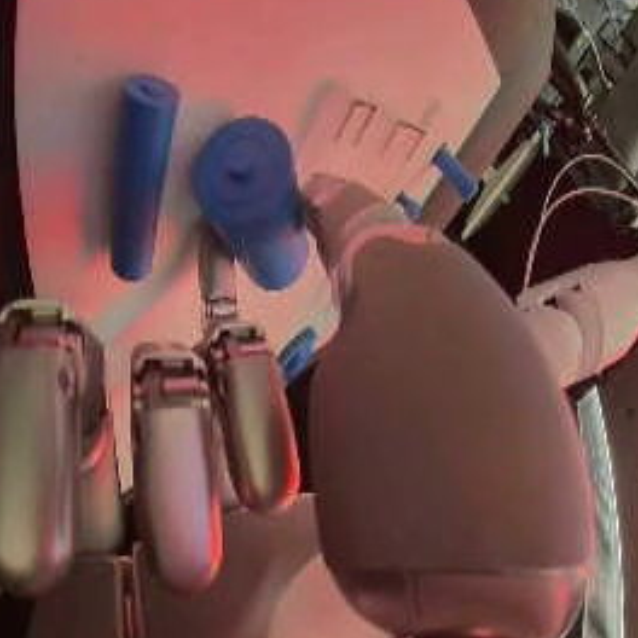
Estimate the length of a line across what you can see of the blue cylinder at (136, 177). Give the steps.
True size ≈ 4.8 cm
Edges: (120, 280), (152, 79)
Size in the image = √((152 - 120)² + (280 - 79)²) = 204 px
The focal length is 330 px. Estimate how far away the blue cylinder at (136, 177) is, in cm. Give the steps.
Depth = focal length · true size / size in the image = 330 · 4.8 / 204 = 7.8 cm
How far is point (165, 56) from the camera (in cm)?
7.0
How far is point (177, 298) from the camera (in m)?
0.147
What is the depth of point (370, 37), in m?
0.114
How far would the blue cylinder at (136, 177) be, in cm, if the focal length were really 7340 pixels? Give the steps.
Depth = focal length · true size / size in the image = 7340 · 4.8 / 204 = 172.7 cm
